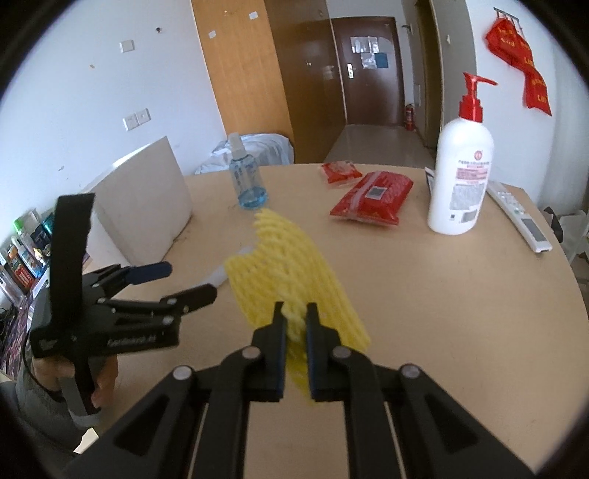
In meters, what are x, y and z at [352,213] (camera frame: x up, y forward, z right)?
(0.047, 0.274, 0.072)

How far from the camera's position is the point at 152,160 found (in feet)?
0.897

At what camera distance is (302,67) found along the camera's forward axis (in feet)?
4.810

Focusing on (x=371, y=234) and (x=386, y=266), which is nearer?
(x=386, y=266)

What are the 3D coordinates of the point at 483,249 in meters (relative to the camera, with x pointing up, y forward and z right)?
(0.002, 0.210, 0.237)

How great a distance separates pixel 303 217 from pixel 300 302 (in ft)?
0.725

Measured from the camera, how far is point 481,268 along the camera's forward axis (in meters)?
0.193

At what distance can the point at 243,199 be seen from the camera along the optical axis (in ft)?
1.161

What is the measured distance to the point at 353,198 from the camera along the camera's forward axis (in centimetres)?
27.7

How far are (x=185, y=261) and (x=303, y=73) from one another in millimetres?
1986

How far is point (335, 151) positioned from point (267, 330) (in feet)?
8.860

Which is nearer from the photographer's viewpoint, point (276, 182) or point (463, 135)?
point (463, 135)

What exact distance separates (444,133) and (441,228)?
116 millimetres

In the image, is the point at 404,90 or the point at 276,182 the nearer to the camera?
the point at 276,182

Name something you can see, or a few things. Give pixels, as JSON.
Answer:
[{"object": "yellow foam net sleeve", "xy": [290, 272]}, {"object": "remote", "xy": [519, 217]}]

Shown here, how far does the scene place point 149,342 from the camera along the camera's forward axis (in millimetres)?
115

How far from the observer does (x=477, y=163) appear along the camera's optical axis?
6.51 inches

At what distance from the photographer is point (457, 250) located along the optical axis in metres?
0.220
